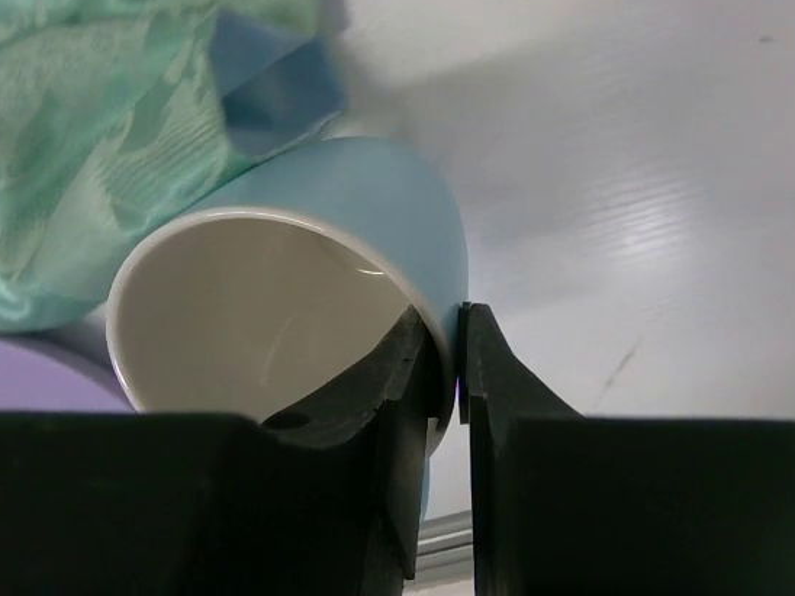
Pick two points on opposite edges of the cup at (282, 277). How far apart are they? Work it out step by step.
Physical size: about 7.6 cm
Opposite edges: (130, 255), (460, 303)
Apparent size = sqrt((460 - 130)^2 + (303 - 255)^2) = 333 px
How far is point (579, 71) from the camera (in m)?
0.240
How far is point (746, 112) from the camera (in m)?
0.247
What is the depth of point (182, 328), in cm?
14.8
